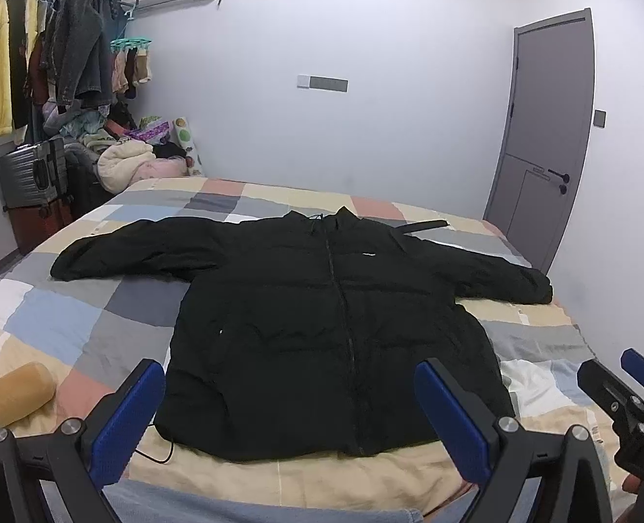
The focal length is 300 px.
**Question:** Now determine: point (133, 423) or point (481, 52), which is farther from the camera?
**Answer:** point (481, 52)

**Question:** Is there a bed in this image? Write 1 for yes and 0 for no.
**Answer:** 1

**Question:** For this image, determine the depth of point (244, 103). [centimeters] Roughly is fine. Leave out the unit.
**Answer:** 189

